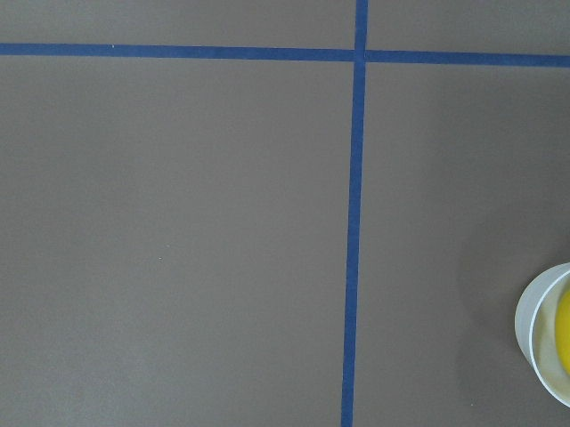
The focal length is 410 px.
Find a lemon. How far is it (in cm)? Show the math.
Position in the image: (563, 311)
Edges: (562, 295), (562, 366)
Size in pixels = 366 - 295 = 71 px
Physical size ≈ 5.4 cm
Distance = focal length × physical size / size in pixels = 410 × 5.4 / 71 = 31.2 cm
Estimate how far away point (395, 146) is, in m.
0.34
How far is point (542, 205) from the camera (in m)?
0.34
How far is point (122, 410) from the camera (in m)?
0.36
